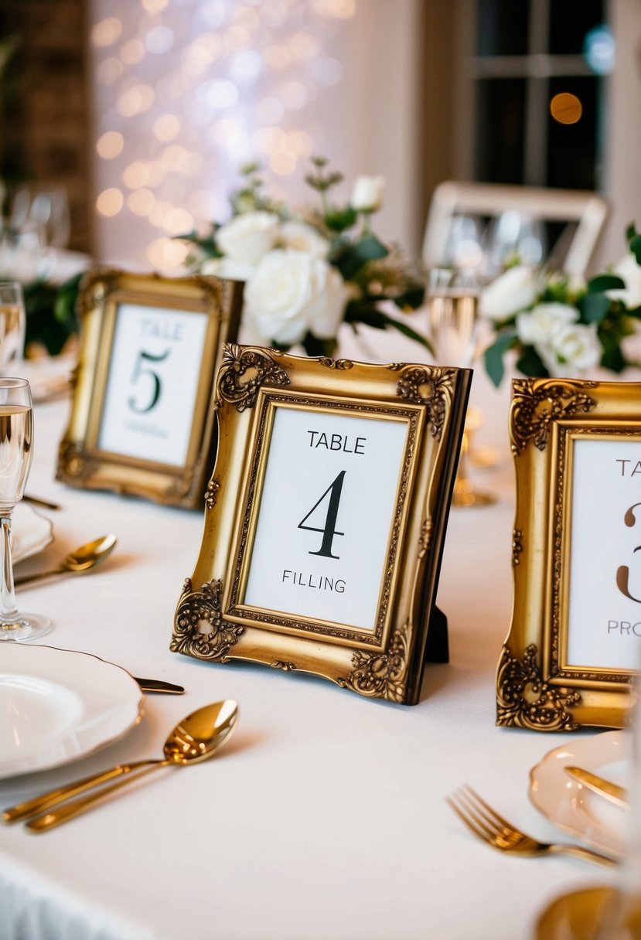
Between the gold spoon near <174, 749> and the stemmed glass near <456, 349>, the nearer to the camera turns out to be the gold spoon.
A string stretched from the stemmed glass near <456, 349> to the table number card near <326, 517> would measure 402 millimeters.
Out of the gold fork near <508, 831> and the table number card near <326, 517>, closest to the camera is the gold fork.
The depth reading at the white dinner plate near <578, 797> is 931 millimeters.
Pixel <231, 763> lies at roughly 988 millimeters from the camera.
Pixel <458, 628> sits 1204 millimeters from the camera.
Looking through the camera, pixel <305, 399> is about 1151 millimeters away.
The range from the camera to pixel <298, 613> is 1109 millimeters.
